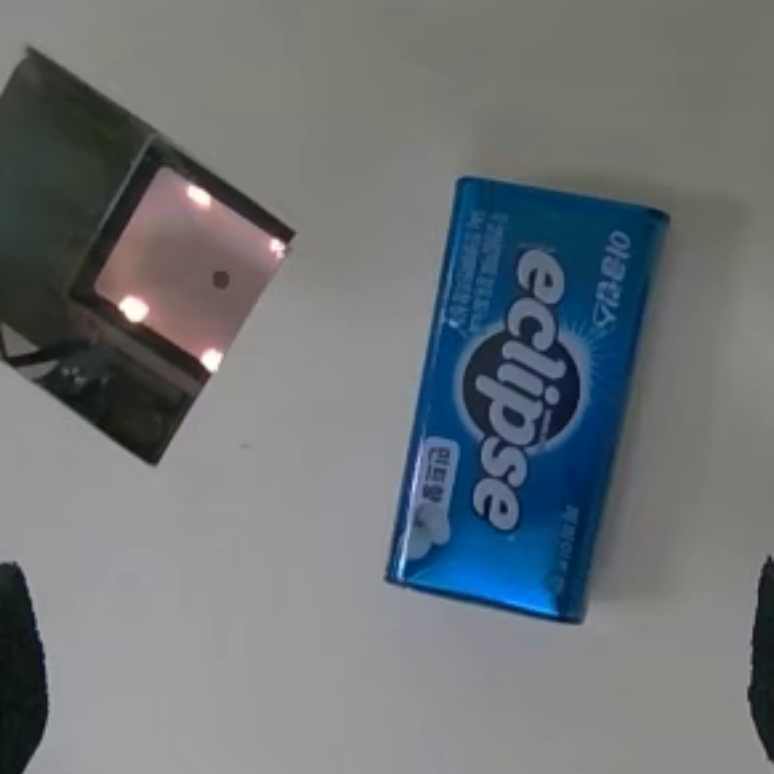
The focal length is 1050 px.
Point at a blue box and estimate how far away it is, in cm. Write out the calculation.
Pixel: (543, 272)
Edge pixels: (482, 602), (564, 195)
Size in the image = √((564 - 482)² + (602 - 195)²) = 415 px
Actual size ≈ 7.3 cm
Depth = focal length · actual size / size in the image = 1050 · 7.3 / 415 = 18.5 cm
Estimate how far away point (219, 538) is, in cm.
22.0
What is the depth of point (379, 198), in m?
0.206
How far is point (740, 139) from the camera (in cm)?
19.5
